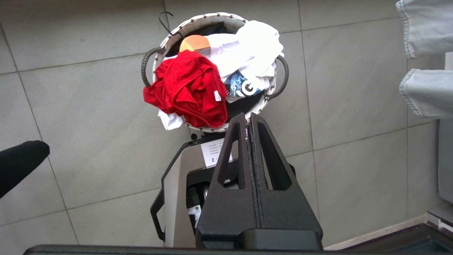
Prompt: Set the gripper width for the red garment: how wide is it?
a. 230.6 cm
b. 106.6 cm
c. 22.8 cm
d. 49.3 cm
Response: c. 22.8 cm

Prompt: Length of the straight line joining the laundry basket at (233, 21) and the red garment at (179, 93)?
a. 16.7 cm
b. 5.6 cm
c. 9.7 cm
d. 28.8 cm
Response: d. 28.8 cm

